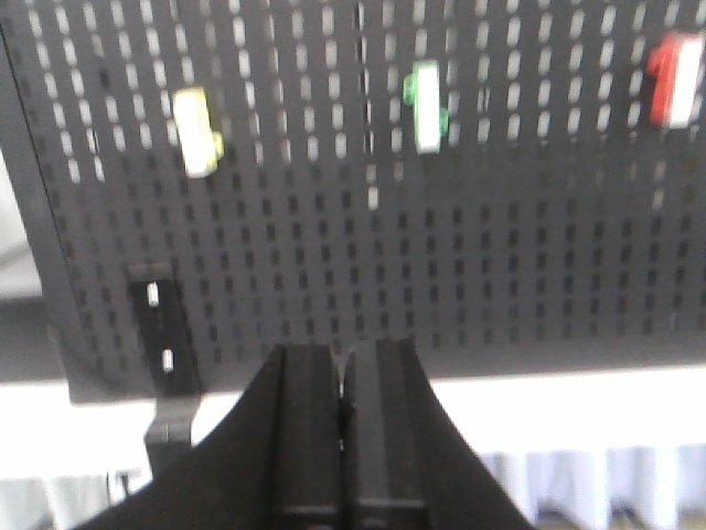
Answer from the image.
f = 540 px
### Which is further into the scene, point (173, 475) or point (584, 176)?
point (584, 176)

### which is deeper point (241, 316) or point (608, 52)
point (241, 316)

### How distant is point (241, 316) from point (608, 52) (m)?
0.254 m

### How far is point (239, 32) from me, looking through this camera (m)?
0.287 m

### distance from camera to point (504, 133) (m)?
0.297 m

### Range to point (56, 282) (m)?
0.341 m

